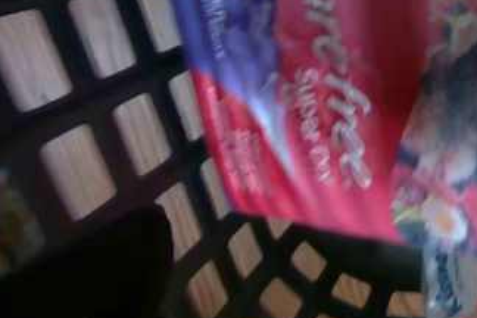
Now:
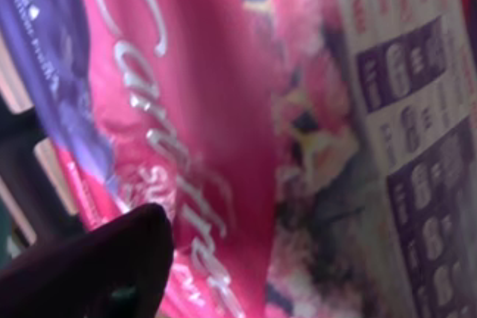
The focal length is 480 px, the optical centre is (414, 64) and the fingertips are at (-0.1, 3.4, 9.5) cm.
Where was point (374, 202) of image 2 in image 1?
out of view
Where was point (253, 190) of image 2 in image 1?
[405, 68]
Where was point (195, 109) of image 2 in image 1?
[363, 13]
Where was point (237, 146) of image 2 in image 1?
[396, 34]
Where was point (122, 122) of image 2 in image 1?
[295, 33]
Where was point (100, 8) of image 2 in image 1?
out of view
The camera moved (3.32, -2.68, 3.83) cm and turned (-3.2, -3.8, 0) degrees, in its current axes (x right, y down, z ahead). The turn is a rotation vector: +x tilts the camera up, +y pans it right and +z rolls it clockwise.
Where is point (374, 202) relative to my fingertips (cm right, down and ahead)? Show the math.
Same point in image 1: out of view, so can't triangulate
Estimated depth ~ 7.1 cm
Right of the camera = (x - centre x) * depth / focal length = (374 - 414) * 7.1 / 480 = -0.6 cm
Down from the camera = (y - centre y) * depth / focal length = (202 - 64) * 7.1 / 480 = 2.0 cm
Offset = (right, down, depth) - fingertips = (-0.6, 2.0, 7.1) - (-0.1, 3.4, 9.5) = (-0.5, -1.4, -2.4) cm
Would closing now pinch that exact spot? no
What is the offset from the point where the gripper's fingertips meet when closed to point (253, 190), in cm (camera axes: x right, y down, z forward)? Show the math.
Same point in image 1: (405, 68)
Lens distortion: small
With the camera's turn undone = (405, 68) rotated by (3.2, 3.8, 0) degrees = (437, 41)
Parallax in x = 437 - 253 = 184 px
Pixels from centre = 437 - 414 = 23 px
Depth = (focal length * move right - pixels from centre * move ahead) / parallax = (480 * 3.32 - 23 * 3.83) / 184 = (1593.6 - 88.09) / 184 = 1505.51 / 184 = 8.2 cm
Right of the camera = (x - centre x) * depth / focal length = (253 - 414) * 8.2 / 480 = -2.8 cm
Down from the camera = (y - centre y) * depth / focal length = (190 - 64) * 8.2 / 480 = 2.2 cm
Offset = (right, down, depth) - fingertips = (-2.8, 2.2, 8.2) - (-0.1, 3.4, 9.5) = (-2.7, -1.2, -1.3) cm
Would closing now pinch that exact spot? maybe
